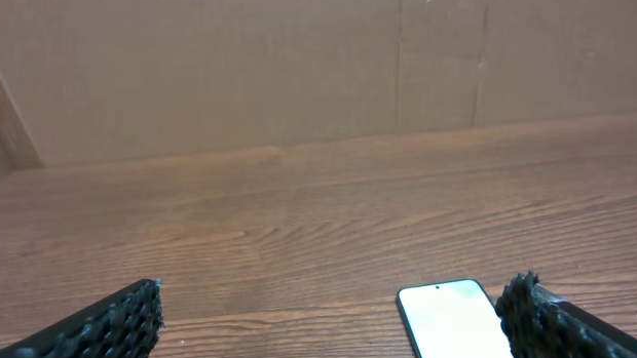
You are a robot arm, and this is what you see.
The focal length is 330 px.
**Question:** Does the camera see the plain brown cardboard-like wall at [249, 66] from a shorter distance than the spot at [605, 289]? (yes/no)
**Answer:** No.

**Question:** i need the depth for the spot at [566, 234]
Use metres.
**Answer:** 0.350 metres.

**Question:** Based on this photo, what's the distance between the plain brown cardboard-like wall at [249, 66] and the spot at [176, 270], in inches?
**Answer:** 14.0 inches.

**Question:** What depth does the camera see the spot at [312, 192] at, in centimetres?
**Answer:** 46.7 centimetres.

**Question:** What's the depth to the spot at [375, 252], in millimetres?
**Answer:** 353 millimetres.

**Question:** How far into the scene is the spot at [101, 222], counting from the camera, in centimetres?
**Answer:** 44.9 centimetres.

